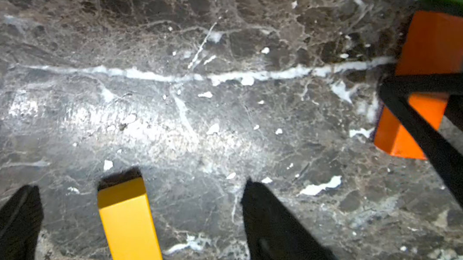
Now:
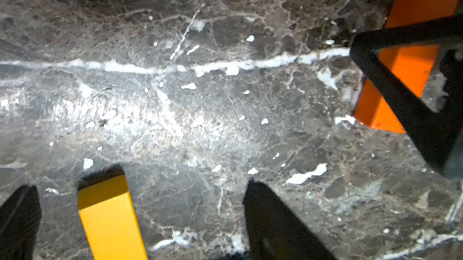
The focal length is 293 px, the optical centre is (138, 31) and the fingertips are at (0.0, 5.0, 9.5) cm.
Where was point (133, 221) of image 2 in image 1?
[150, 223]
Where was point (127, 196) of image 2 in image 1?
[144, 198]
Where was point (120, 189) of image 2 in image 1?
[137, 192]
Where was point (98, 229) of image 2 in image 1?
[116, 229]
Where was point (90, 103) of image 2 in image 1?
[112, 108]
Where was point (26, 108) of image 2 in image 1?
[53, 110]
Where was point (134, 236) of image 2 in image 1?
[151, 238]
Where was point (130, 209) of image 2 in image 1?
[147, 212]
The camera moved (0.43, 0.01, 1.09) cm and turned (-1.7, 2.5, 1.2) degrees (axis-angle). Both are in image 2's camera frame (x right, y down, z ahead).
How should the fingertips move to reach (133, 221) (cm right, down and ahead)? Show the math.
In image 1: (150, 223)
Lens distortion: small
Corrected for the turn = (150, 223) rotated by (1.7, -2.5, -1.2) degrees = (141, 210)
Parallax in y = 210 − 221 = -11 px
Pixels from centre = 210 − 31 = 179 px
Depth = (focal length × move down − pixels from centre × move ahead) ÷ parallax = (293 × 0.01 − 179 × 1.09) ÷ (-11) = (2.93 − 195.11) ÷ (-11) = -192.18 ÷ (-11) = 17.5 cm
Right of the camera ≈ -0.3 cm
Down from the camera ≈ 10.7 cm
Offset = (right, down, depth) − fingertips = (-0.3, 10.7, 17.5) − (0.0, 5.0, 9.5) = (-0.3, 5.7, 8.0) cm
Would the fingertips close on that exact spot? no
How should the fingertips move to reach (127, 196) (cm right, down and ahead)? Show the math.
In image 1: (144, 198)
Lens distortion: small
Corrected for the turn = (144, 198) rotated by (1.7, -2.5, -1.2) degrees = (135, 187)
Parallax in y = 187 − 196 = -9 px, too small to triangulate
Depth ≈ 16.2 cm
Right of the camera ≈ -0.6 cm
Down from the camera ≈ 8.6 cm
Offset = (right, down, depth) − fingertips = (-0.6, 8.6, 16.2) − (0.0, 5.0, 9.5) = (-0.6, 3.6, 6.7) cm
Would the fingertips close on that exact spot? no
